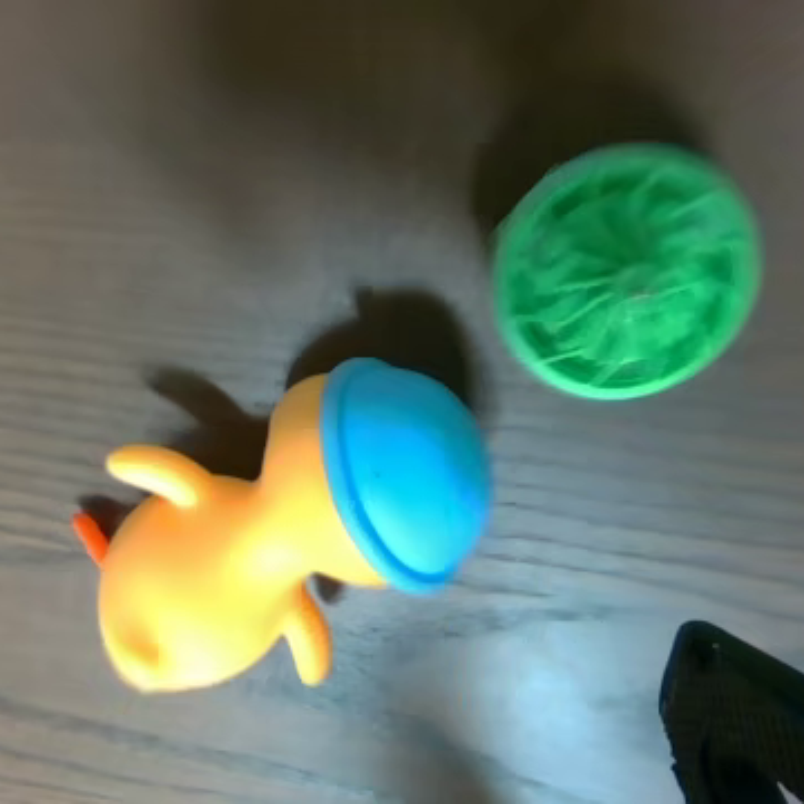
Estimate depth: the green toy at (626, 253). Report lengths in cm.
14.4 cm
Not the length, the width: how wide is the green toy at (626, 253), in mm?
51 mm
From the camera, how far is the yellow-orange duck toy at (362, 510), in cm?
14.5 cm
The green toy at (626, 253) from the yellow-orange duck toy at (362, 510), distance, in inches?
2.9 in
